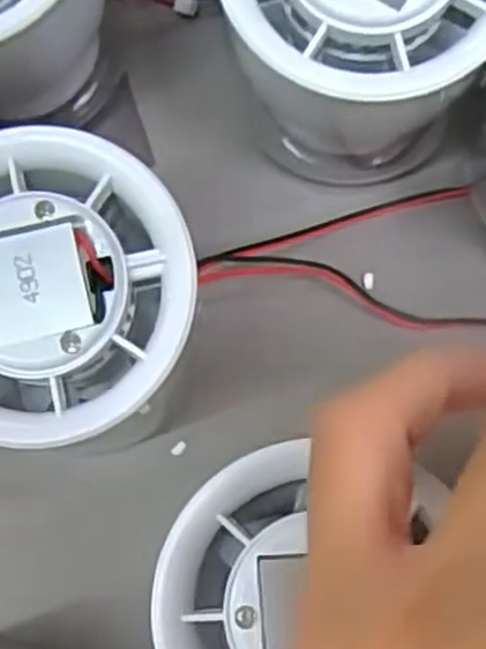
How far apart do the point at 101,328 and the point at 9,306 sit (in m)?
0.017

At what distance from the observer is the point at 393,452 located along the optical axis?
4.80 inches

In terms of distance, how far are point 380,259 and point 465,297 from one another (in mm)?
22

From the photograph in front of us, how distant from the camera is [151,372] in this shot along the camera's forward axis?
154 mm

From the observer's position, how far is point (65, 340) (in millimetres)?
152

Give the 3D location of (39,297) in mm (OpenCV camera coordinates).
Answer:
(-36, -5, 155)

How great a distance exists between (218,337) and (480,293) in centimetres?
6.2

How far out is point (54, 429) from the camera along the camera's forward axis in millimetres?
152

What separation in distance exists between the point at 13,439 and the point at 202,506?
3.5 centimetres

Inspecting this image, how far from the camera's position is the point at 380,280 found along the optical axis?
0.682 feet

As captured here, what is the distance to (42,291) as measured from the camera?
0.155 metres

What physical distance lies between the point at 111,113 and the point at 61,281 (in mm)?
75

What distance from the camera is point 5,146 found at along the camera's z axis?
161 mm

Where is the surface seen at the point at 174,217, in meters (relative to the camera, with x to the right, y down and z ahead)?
(-0.012, -0.019, 0.158)

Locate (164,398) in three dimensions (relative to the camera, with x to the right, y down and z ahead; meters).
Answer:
(-0.018, 0.017, 0.201)

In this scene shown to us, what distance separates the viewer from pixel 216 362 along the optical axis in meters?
0.206

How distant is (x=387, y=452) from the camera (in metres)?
0.121

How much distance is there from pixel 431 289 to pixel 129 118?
8.4 centimetres
